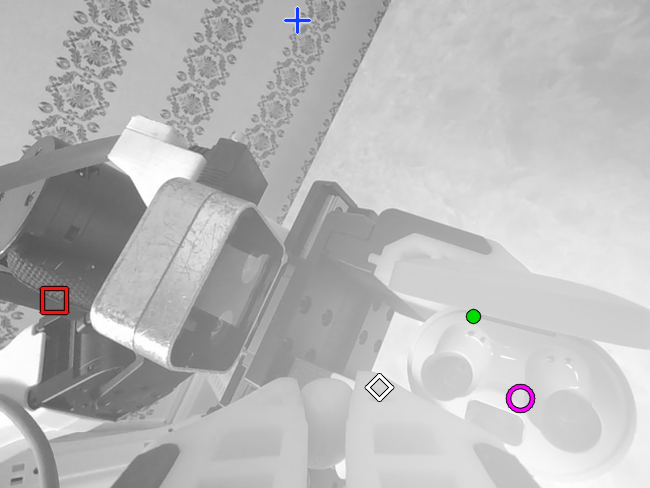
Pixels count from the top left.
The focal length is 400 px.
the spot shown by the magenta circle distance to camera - 10.7 cm
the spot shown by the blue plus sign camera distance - 64.6 cm
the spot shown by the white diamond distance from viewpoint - 8.3 cm
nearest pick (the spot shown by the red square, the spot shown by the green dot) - the spot shown by the green dot
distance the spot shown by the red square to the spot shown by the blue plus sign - 61.8 cm
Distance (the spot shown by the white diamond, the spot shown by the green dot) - 5.0 cm
